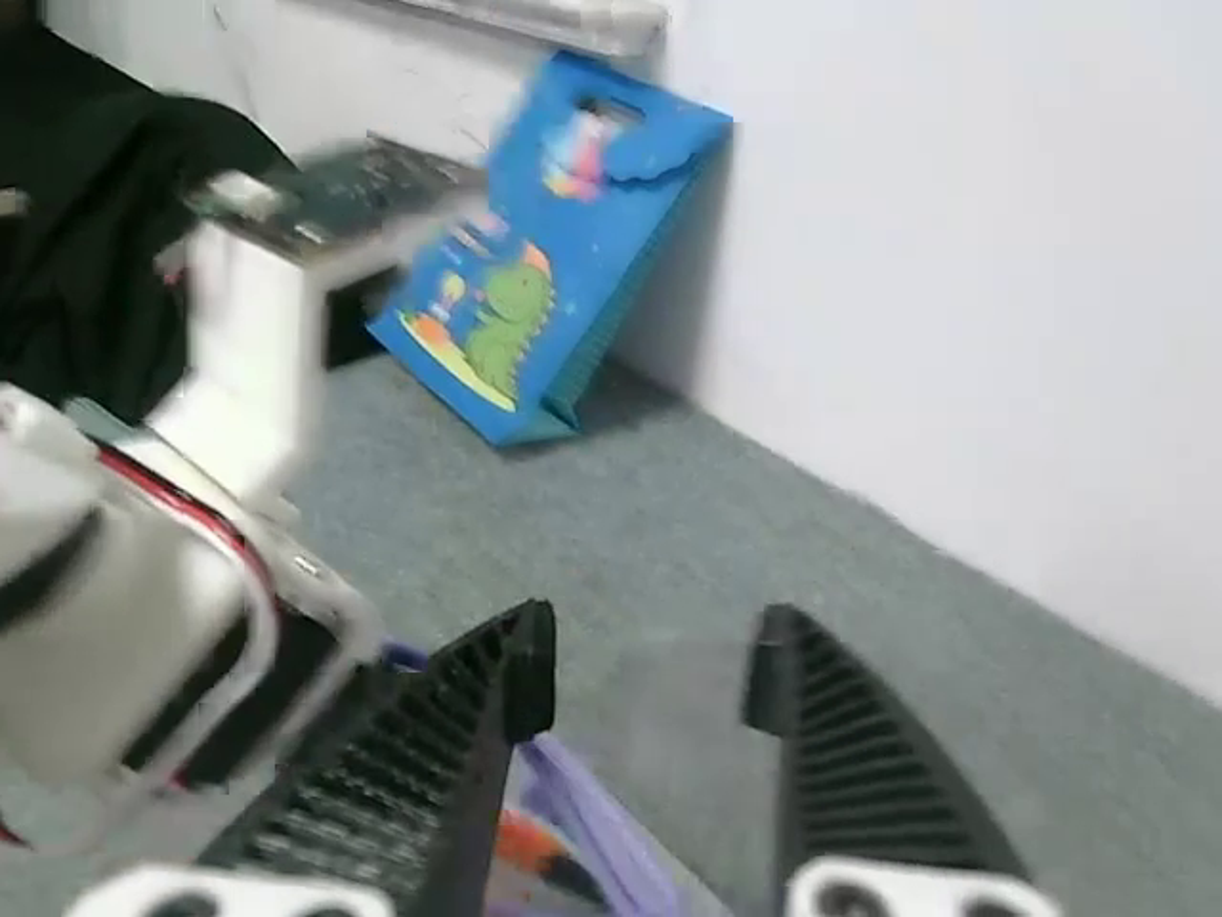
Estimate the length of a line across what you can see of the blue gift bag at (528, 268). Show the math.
Actual size ≈ 26.1 cm
Endpoints: (456, 409), (627, 78)
Apparent size = √((627 - 456)² + (409 - 78)²) = 373 px
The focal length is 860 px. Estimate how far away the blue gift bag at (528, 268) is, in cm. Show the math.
Depth = focal length × actual size / apparent size = 860 × 26.1 / 373 = 60.2 cm
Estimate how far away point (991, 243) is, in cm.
46.0
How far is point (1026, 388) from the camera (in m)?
0.474
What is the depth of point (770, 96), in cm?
52.7
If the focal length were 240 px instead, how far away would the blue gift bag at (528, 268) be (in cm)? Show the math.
Depth = focal length × actual size / apparent size = 240 × 26.1 / 373 = 16.8 cm
